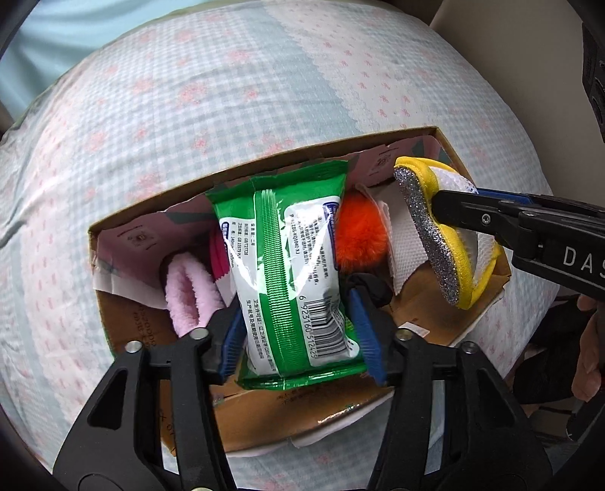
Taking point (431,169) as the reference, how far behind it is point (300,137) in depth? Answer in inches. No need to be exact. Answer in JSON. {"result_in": 6}
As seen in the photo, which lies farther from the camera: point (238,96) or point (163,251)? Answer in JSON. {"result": "point (238,96)"}
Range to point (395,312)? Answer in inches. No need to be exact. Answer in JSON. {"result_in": 8}
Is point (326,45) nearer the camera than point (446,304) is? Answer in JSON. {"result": false}
